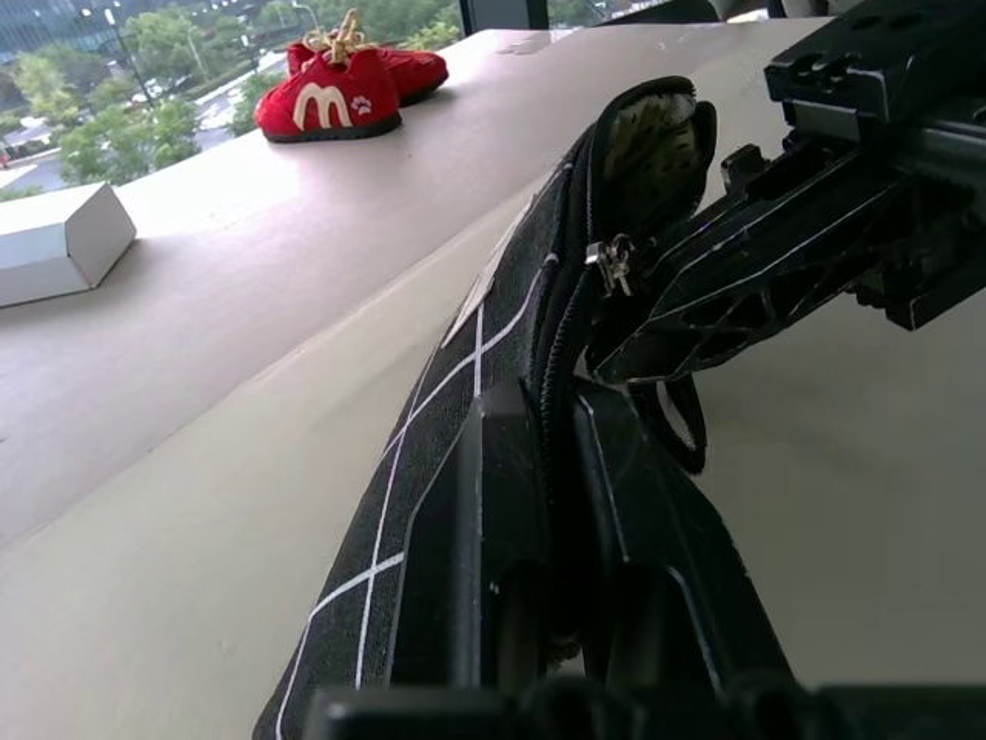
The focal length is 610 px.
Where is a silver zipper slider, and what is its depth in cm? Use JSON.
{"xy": [613, 255], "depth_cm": 11.6}
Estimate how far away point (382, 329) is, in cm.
27.4
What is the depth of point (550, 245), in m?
0.115
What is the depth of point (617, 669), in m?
0.065
